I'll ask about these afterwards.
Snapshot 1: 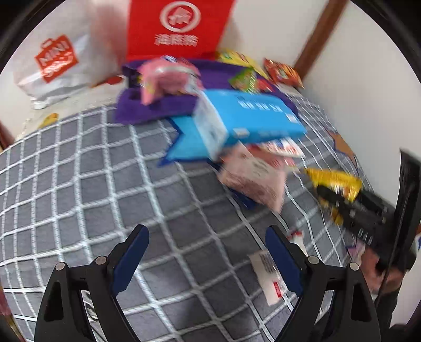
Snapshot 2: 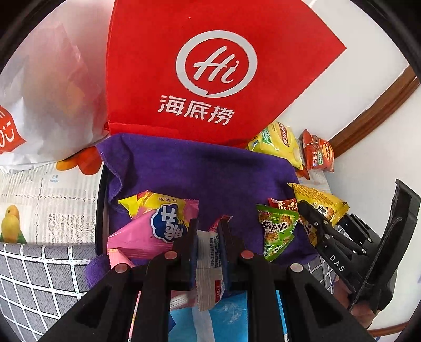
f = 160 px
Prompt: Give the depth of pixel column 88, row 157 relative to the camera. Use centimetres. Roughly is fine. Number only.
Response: 19

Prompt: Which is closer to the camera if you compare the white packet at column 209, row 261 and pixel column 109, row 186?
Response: white packet at column 209, row 261

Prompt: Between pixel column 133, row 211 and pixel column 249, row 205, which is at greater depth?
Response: pixel column 249, row 205

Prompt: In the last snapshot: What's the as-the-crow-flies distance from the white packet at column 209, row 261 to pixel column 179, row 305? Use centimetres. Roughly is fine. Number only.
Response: 4

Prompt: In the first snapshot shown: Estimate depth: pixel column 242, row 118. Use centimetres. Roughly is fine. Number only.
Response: 18

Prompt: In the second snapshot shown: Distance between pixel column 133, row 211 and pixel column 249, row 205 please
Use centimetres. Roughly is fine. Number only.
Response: 18

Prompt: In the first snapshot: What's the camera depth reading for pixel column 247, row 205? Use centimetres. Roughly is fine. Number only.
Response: 18

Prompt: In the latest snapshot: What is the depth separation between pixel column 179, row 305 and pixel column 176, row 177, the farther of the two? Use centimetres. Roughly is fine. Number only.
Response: 14

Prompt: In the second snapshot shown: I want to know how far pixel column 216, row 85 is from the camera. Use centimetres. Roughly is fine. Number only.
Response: 15

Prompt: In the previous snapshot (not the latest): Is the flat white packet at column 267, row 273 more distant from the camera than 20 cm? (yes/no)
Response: No

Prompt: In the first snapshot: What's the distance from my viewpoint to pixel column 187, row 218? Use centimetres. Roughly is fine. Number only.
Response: 16

